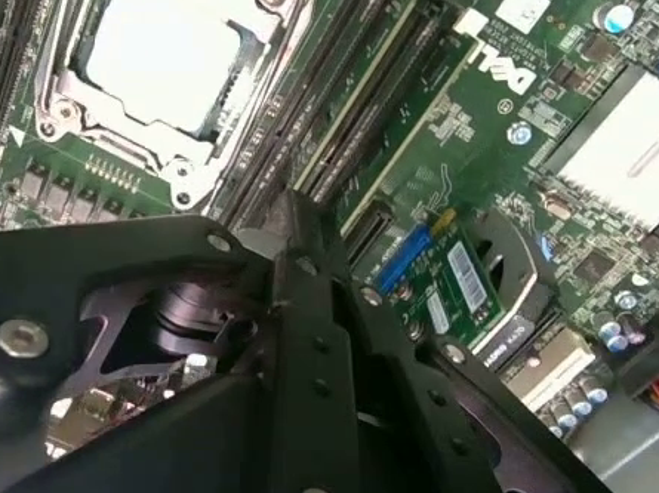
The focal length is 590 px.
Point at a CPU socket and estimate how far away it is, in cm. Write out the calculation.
Position in the image: (176, 30)
Opposite edges: (50, 25), (273, 84)
Apparent size = √((273 − 50)² + (84 − 25)²) = 231 px
Real size ≈ 7.7 cm
Distance = focal length × real size ÷ apparent size = 590 × 7.7 ÷ 231 = 19.7 cm
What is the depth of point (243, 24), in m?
0.19
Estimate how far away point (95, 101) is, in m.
0.20
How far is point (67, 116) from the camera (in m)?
0.21
